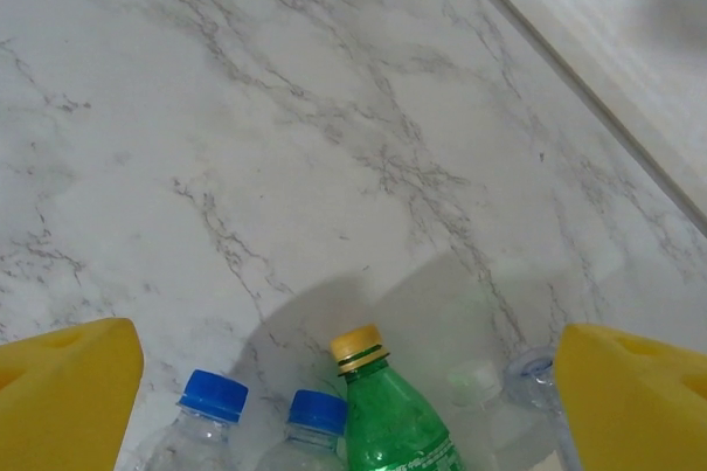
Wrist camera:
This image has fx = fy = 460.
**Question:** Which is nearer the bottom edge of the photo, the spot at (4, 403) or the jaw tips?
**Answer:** the spot at (4, 403)

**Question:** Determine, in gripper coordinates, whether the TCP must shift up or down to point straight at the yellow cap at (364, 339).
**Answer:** down

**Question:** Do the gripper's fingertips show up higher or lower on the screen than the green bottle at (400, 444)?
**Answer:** higher

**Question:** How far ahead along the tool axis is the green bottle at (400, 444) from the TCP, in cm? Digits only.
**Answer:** 7.0

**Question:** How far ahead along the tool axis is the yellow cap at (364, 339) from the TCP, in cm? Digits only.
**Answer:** 11.5

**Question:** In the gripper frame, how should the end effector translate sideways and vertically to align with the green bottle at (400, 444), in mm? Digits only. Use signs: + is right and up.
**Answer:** (+26, -144)

